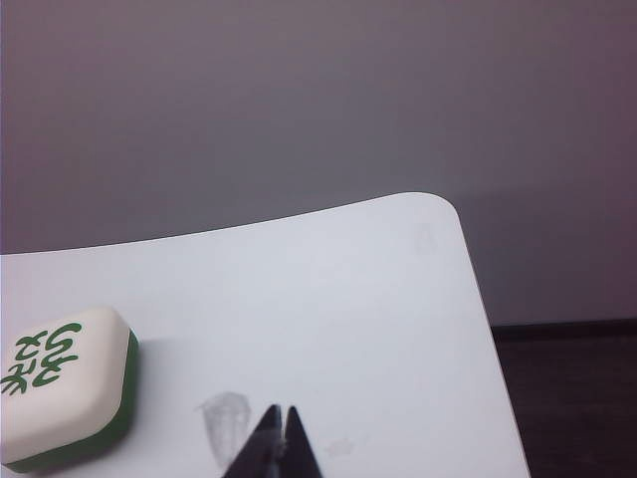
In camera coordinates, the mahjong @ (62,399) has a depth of 28.3 centimetres.
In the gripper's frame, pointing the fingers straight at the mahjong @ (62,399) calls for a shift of 15.7 centimetres left and 15.2 centimetres down.
